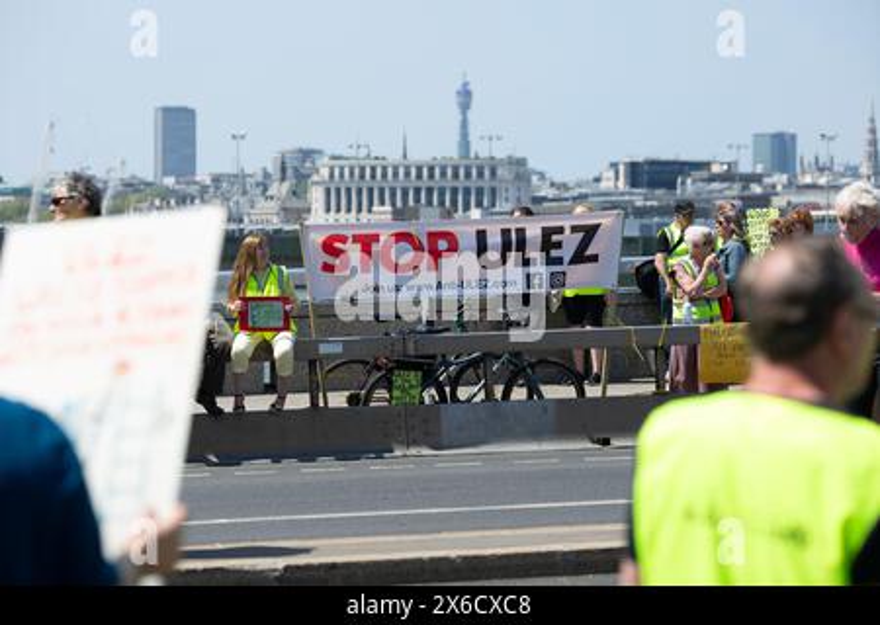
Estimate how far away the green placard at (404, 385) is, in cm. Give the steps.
Edge pixels: (406, 370), (406, 405)
Real size ~ 25.9 cm
Apparent size = 405 - 370 = 35 px
Focal length ~ 2160 px
Depth = focal length * real size / apparent size = 2160 * 25.9 / 35 = 1598.4 cm
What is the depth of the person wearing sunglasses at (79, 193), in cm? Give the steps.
Edge pixels: (50, 196), (102, 196)
Real size ~ 18.2 cm
Apparent size = 102 - 50 = 52 px
Depth = focal length * real size / apparent size = 2160 * 18.2 / 52 = 756.0 cm
